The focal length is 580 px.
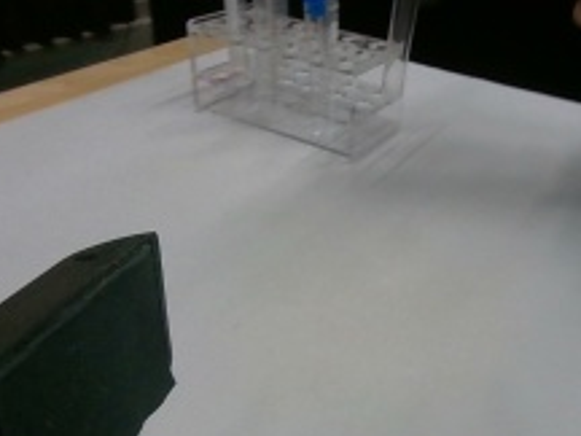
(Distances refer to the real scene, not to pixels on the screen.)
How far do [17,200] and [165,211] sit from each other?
90mm

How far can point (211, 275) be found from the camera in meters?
0.33

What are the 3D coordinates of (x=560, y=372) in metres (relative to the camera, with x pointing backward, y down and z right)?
(-0.262, 0.075, 0.130)

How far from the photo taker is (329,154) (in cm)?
45.2

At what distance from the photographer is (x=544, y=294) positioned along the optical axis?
0.31 metres

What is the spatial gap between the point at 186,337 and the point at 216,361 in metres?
0.02

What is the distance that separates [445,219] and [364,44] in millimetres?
165

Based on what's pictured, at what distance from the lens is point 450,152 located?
1.506 feet

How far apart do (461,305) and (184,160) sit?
0.23m

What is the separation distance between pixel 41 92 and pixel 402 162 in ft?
1.16

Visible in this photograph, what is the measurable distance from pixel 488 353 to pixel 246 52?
0.33 m

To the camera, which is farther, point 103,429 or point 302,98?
point 302,98

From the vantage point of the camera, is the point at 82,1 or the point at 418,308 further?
the point at 82,1

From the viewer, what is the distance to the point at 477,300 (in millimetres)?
309

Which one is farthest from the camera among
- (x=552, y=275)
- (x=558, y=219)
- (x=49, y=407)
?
(x=558, y=219)

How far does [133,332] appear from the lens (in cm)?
8.3

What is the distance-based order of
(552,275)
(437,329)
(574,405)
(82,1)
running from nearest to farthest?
(574,405) < (437,329) < (552,275) < (82,1)

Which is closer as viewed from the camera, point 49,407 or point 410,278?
point 49,407

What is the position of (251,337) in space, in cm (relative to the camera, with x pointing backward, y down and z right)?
(-28.9, 5.8, -1.8)

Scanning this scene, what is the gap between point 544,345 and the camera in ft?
0.91

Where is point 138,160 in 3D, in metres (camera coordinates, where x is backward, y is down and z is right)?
(-0.442, -0.041, -0.105)

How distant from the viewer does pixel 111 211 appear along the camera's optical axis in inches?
15.18

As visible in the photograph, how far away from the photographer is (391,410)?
9.79 inches
